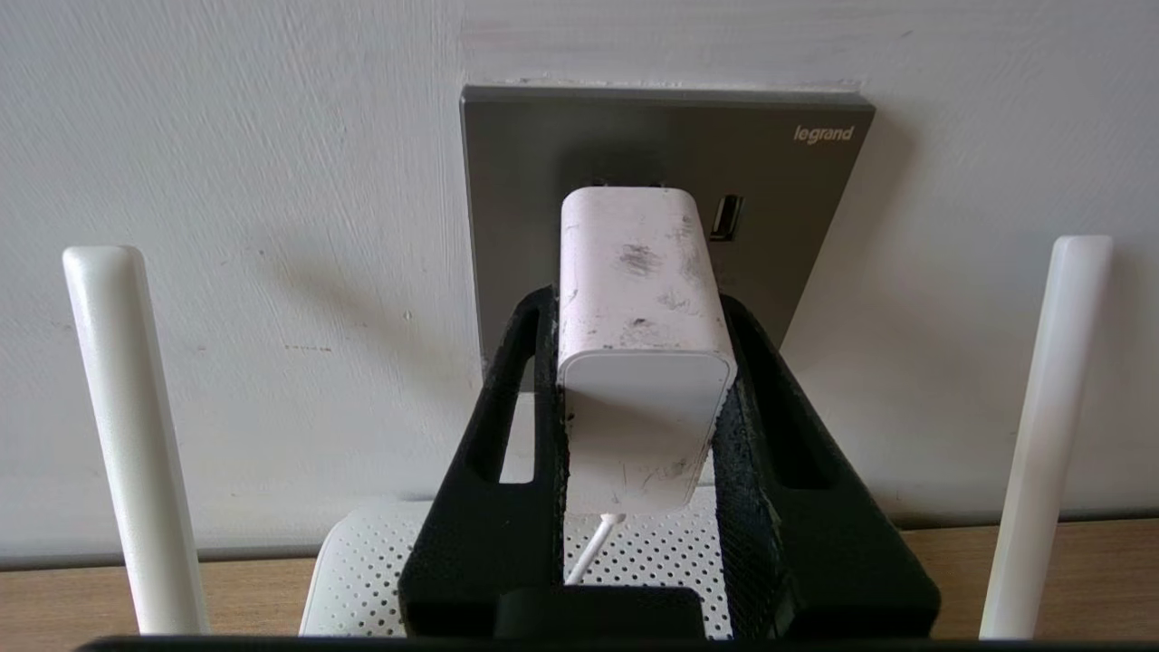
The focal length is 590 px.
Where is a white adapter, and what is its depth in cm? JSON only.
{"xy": [646, 347], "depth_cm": 9.3}
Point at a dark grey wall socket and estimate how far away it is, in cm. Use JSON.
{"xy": [758, 150], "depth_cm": 12.8}
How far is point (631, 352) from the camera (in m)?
0.093
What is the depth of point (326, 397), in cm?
18.4
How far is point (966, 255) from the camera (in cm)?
16.4
